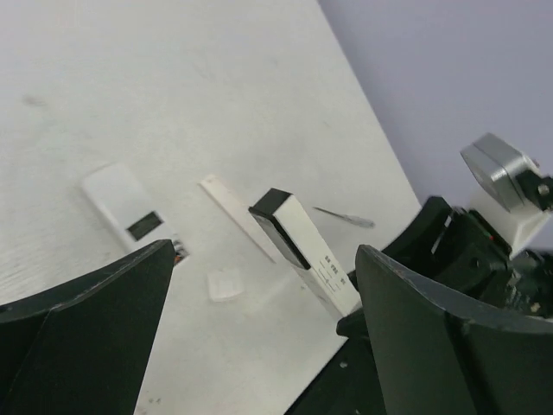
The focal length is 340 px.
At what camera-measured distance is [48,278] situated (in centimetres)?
30.7

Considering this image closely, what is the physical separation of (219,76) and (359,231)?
1.130 feet

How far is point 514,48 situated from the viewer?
1.918ft

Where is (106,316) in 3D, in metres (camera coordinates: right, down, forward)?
(-0.047, 0.029, 0.094)

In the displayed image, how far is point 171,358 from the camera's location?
352mm

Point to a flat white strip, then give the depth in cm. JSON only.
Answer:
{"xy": [233, 207], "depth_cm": 45.1}

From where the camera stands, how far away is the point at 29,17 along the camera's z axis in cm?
36.2

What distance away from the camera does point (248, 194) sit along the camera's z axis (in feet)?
1.556

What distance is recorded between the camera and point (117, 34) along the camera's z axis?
1.381 feet

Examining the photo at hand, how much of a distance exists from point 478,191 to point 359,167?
1.347 feet

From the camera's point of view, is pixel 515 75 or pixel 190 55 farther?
pixel 515 75

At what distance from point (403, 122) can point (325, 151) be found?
26.2 cm

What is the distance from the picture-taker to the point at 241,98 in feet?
1.698

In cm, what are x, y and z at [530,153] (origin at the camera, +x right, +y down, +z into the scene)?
(48.0, -10.9, 63.1)

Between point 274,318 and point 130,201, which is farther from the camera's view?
point 274,318

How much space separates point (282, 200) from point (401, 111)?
25.37 inches

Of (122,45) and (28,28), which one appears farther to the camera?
(122,45)

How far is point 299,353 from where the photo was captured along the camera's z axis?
45.2cm
